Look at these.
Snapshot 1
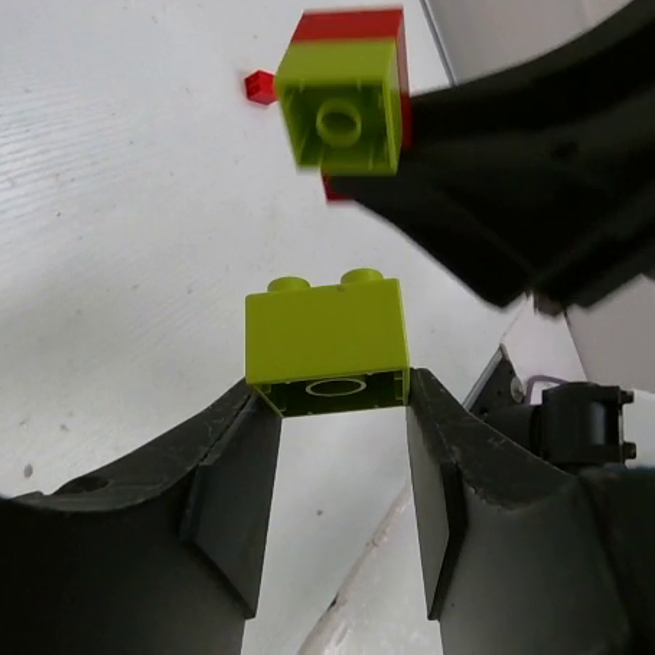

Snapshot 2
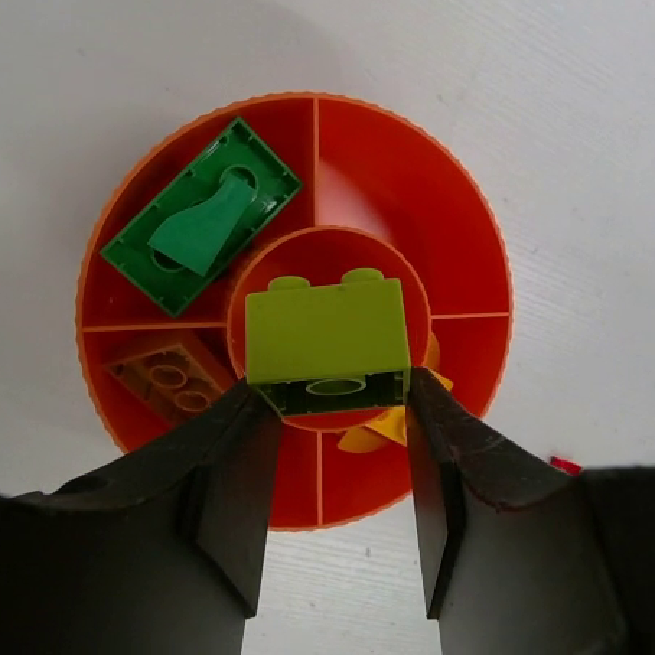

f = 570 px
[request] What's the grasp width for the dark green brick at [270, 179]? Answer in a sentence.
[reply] It's about 3.1 cm across.
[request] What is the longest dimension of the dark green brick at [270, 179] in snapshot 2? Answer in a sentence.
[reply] My estimate is 6.1 cm.
